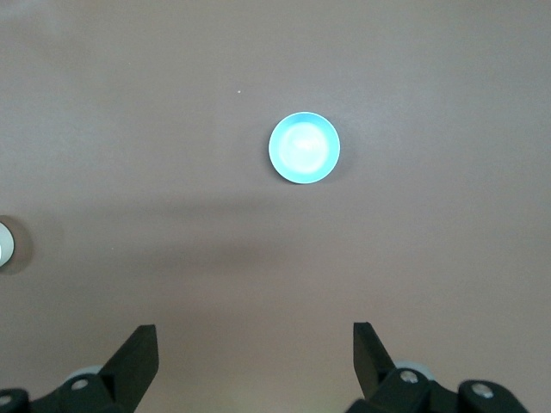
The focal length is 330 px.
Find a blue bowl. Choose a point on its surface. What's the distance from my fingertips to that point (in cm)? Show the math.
Where the fingertips would meet: pixel (255, 329), depth ≈ 16.4 cm
Blue bowl: pixel (305, 144), depth ≈ 59.4 cm
Ahead = object depth - fingertip depth = 59.4 - 16.4 = 43.0 cm
Right of the fingertips ≈ 6.0 cm
Down from the fingertips ≈ -17.3 cm
Total distance = √(ahead² + right² + down²) = √(43.0² + 6.0² + (-17.3)²) = 46.7 cm
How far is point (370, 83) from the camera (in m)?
0.579
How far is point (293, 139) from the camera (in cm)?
59.3
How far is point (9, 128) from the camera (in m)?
0.617
